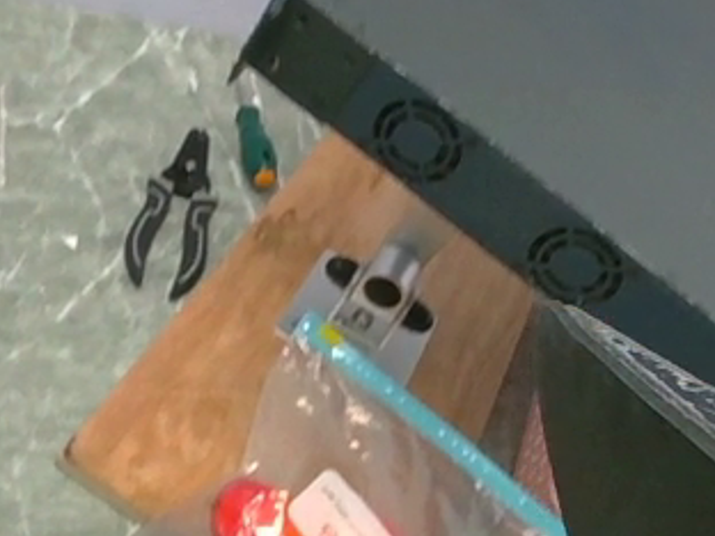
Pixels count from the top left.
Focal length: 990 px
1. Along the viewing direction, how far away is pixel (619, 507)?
Relative to the camera, pixel (619, 507) sits at a depth of 11 centimetres.
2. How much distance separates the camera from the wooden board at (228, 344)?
In camera coordinates, the wooden board at (228, 344) has a depth of 66 centimetres.
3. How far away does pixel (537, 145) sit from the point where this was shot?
Pixel (537, 145) appears at a camera distance of 40 centimetres.
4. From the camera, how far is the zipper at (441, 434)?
From the viewpoint of this photo, the zipper at (441, 434) is 58 centimetres away.
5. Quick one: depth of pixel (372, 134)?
The distance from the camera to pixel (372, 134) is 40 centimetres.
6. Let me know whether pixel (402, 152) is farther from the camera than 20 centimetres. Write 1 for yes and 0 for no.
1
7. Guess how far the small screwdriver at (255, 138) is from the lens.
In camera coordinates, the small screwdriver at (255, 138) has a depth of 80 centimetres.
